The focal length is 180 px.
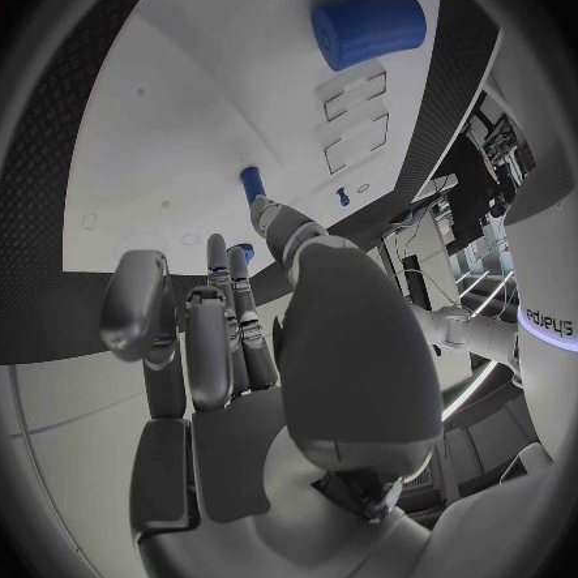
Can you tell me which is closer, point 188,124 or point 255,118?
point 188,124

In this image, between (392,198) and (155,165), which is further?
(392,198)

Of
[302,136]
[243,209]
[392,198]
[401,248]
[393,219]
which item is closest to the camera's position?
[302,136]

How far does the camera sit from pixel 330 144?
0.472 ft

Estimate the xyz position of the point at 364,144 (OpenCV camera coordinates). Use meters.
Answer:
(0.078, -0.118, 0.147)

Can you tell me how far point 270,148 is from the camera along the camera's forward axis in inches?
5.33

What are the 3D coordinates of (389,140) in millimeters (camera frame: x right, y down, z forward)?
(128, -150, 171)

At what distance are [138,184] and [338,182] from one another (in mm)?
227

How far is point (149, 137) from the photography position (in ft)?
0.242

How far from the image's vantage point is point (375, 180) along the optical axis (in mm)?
253

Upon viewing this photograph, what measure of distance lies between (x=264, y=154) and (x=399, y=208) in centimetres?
55.0

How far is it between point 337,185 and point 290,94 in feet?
0.477

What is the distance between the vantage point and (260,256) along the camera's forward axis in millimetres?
356

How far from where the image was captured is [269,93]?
0.299 ft

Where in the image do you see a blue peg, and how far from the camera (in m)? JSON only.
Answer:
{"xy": [252, 185], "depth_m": 0.133}

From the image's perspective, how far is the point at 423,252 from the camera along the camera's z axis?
115.6cm

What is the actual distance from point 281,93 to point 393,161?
213mm

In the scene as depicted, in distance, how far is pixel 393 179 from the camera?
275 millimetres
